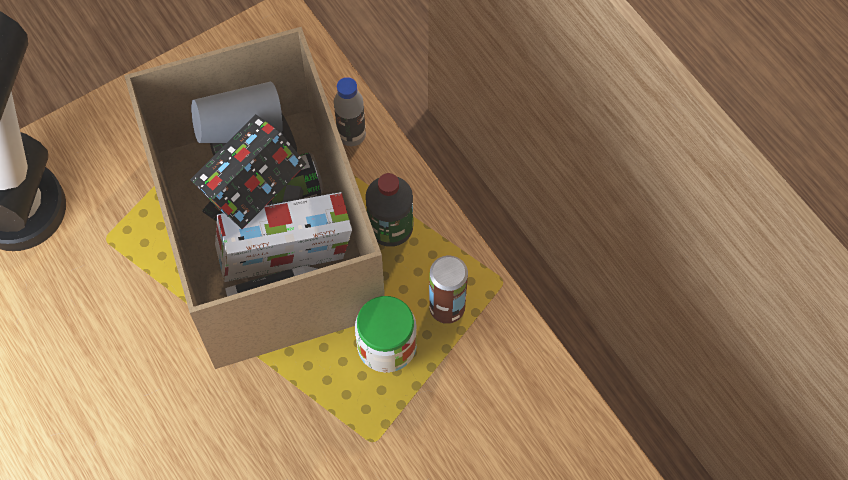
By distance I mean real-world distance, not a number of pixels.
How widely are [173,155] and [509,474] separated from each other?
0.719 metres

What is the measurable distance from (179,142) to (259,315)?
0.397 meters

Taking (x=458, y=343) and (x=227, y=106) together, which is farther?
(x=458, y=343)

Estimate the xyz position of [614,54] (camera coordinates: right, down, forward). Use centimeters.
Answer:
(28.2, -27.4, 185.8)

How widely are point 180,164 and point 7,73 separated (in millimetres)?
454

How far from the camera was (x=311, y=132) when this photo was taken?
1983mm

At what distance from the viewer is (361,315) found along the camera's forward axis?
1.752m

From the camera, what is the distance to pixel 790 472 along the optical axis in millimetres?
2097

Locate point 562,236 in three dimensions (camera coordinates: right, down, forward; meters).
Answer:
(0.271, -0.007, 2.463)

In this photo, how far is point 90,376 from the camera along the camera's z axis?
181.6 cm

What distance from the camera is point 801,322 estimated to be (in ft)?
5.860

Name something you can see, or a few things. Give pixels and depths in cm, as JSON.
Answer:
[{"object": "bottle", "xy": [390, 209], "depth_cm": 180.6}, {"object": "box", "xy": [249, 171], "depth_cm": 168.4}]

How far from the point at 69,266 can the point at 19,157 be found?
21.5 centimetres

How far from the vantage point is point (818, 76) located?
9.275ft

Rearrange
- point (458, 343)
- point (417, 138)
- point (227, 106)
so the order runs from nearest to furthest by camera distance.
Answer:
point (227, 106) → point (458, 343) → point (417, 138)

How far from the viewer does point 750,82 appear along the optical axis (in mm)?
2820

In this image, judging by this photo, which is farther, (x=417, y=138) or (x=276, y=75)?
(x=417, y=138)

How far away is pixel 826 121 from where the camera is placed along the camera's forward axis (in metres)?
2.778
